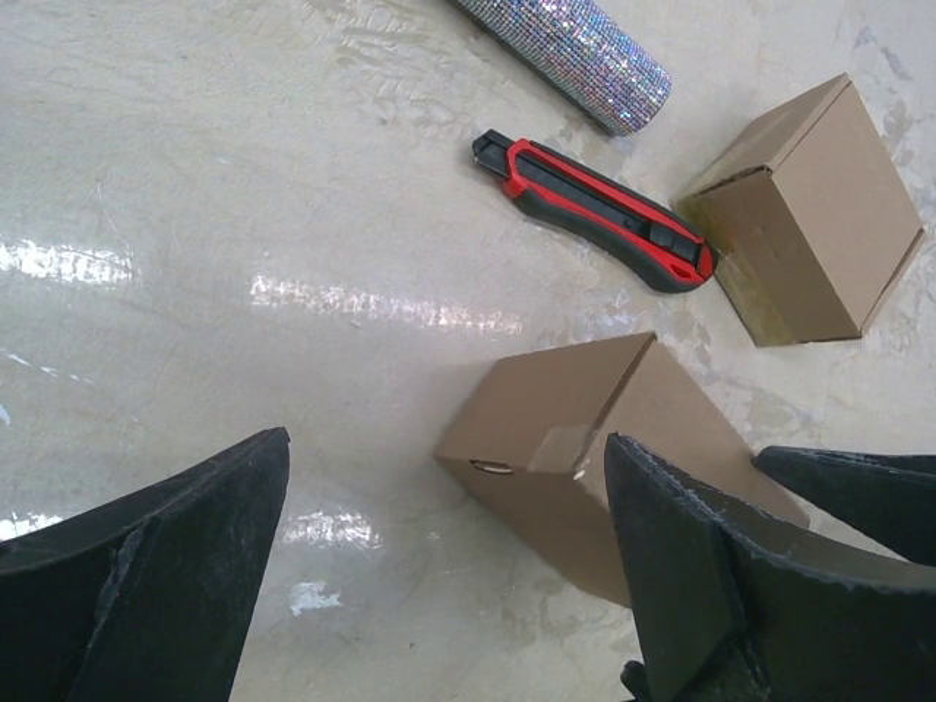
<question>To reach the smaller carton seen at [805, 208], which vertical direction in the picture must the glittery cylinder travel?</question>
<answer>down</answer>
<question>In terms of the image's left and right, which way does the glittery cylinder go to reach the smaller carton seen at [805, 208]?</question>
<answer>right</answer>
